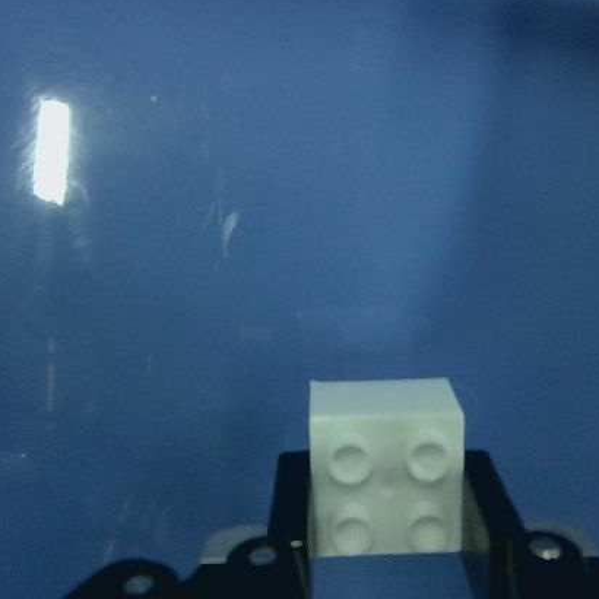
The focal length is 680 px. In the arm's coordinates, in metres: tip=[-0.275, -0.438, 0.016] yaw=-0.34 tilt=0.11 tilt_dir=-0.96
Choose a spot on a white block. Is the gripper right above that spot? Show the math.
White block: at (384, 459)
Where the gripper would land: (368, 448)
Offset right in the picture ≈ -0.002 m
Offset up in the picture ≈ 0.018 m
Picture right, in the arm's axes = (cos(yaw), sin(yaw)) = (cos(-0.34), sin(-0.34)) = (0.943, -0.333)
Picture up, in the arm's axes = (-sin(yaw), cos(yaw)) = (0.333, 0.943)
Move = offset right * picture right + offset up * picture up = -0.002 * (0.943, -0.333) + 0.018 * (0.333, 0.943) = (0.004, 0.018) m
Goal = tip + move = (-0.275, -0.438) + (0.004, 0.018) = (-0.271, -0.420) m
Length of the move = sqrt(0.004^2 + 0.018^2) = 0.018 m
Lined up (within 0.02 m)? 0.018 < 0.02, so yes
